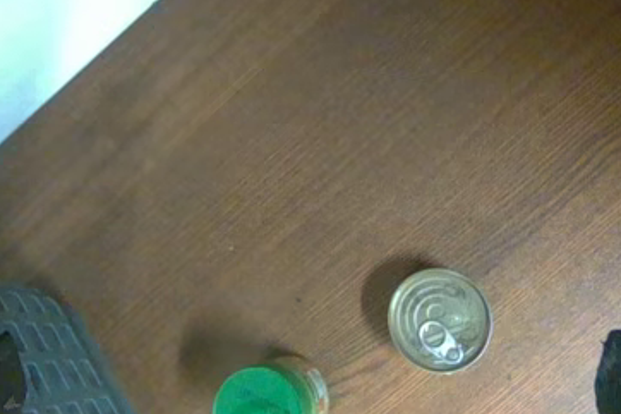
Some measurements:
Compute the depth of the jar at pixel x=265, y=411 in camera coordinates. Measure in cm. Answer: 37.9 cm
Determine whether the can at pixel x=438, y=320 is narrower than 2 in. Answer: no
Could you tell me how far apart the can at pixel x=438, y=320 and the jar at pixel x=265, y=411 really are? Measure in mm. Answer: 141 mm
